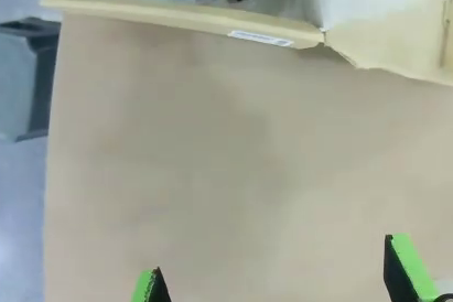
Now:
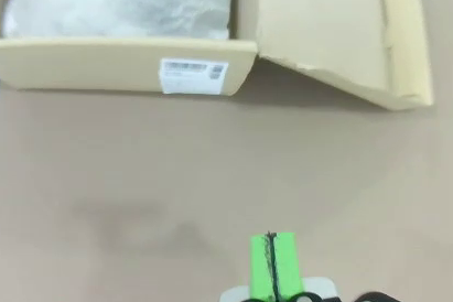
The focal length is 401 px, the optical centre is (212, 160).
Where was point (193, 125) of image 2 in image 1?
[251, 66]
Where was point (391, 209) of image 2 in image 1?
[413, 169]
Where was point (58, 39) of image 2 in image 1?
[136, 8]
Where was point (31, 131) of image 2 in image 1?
[97, 56]
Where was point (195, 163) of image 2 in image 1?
[248, 102]
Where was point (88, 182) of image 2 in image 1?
[149, 108]
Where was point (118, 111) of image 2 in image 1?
[182, 46]
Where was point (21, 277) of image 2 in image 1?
[82, 184]
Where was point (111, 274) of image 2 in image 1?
[162, 189]
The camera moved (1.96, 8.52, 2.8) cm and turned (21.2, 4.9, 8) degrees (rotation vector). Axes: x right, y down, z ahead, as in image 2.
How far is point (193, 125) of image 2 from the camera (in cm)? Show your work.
In image 1: (251, 66)
Lens distortion: small
Corrected for the turn = (251, 66) rotated by (-21.2, -4.9, -8) degrees = (213, 214)
Parallax in y = 214 - 125 = 89 px
Pixels from centre = 214 - 160 = 54 px
Depth = (focal length * move down - pixels from centre * move ahead) / parallax = (401 * 8.52 - 54 * 2.8) / 89 = (3416.52 - 151.2) / 89 = 3265.32 / 89 = 36.7 cm
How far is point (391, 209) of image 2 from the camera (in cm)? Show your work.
In image 1: (413, 169)
Lens distortion: too large to triangulate
Depth ~ 39.1 cm
